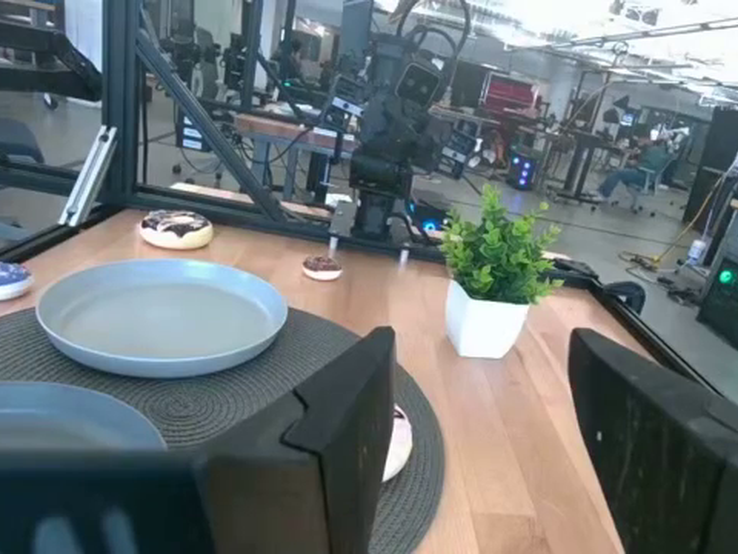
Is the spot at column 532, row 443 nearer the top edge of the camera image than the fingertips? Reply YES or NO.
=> NO
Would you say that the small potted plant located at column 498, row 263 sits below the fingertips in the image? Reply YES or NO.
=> NO
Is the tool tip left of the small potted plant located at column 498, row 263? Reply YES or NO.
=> YES
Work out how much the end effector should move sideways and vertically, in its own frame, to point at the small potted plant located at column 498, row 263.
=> 5.5 centimeters to the right / 9.8 centimeters down
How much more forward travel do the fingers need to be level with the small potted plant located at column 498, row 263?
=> 35.1 centimeters
